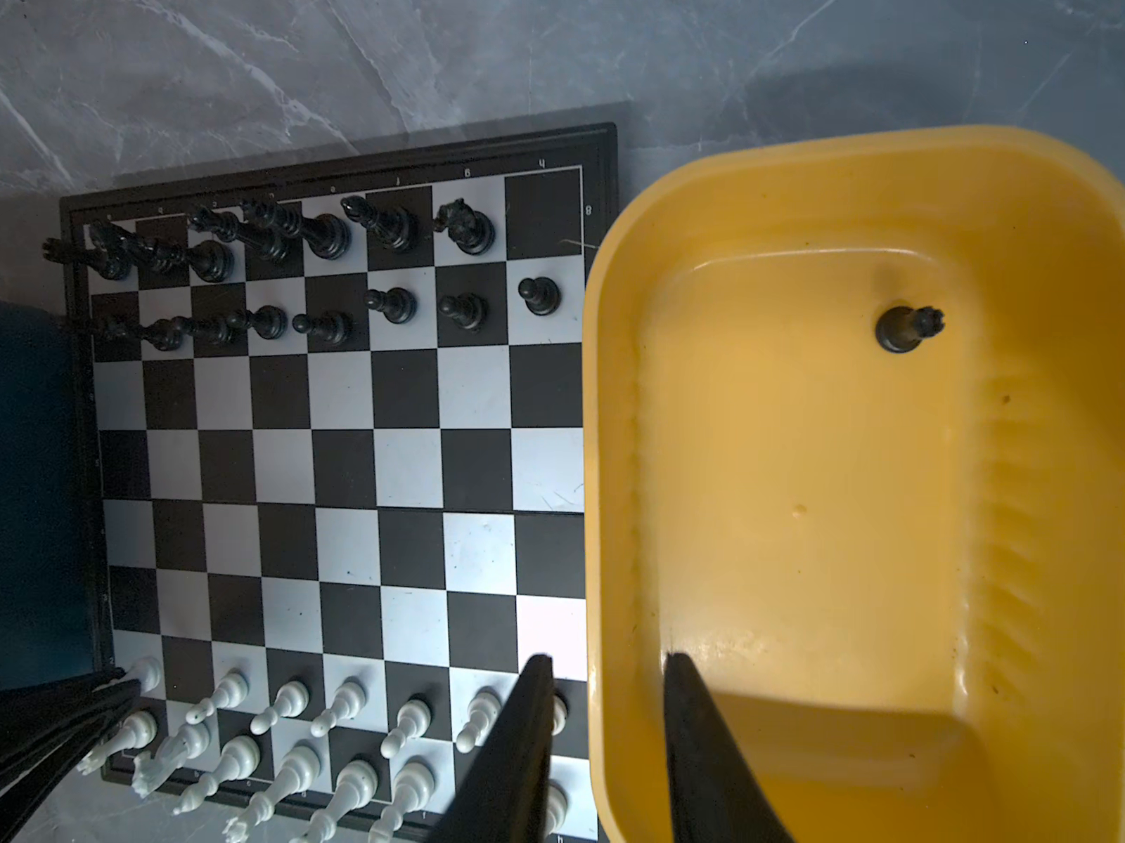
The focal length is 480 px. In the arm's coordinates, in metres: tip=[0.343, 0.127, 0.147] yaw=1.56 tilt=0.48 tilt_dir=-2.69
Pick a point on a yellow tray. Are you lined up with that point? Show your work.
Yellow tray: at (1087, 511)
Spot straight below the gripper: (664, 512)
Gap right in the image ~ 0.135 m
Gap up in the image ~ 0.017 m
Image right, in the arm's axes = (cos(yaw), sin(yaw)) = (cos(1.56), sin(1.56)) = (0.011, 1.000)
Image up, in the arm's axes = (-sin(yaw), cos(yaw)) = (-1.000, 0.011)
Move = gap right * image right + gap up * image up = 0.135 * (0.011, 1.000) + 0.017 * (-1.000, 0.011) = (-0.016, 0.135) m
Target = tip + move = (0.343, 0.127) + (-0.016, 0.135) = (0.327, 0.262) m
Distance to move = sqrt((-0.016)**2 + 0.135**2) = 0.136 m
Lined up (within 0.02 m)? 0.136 >= 0.02, so no
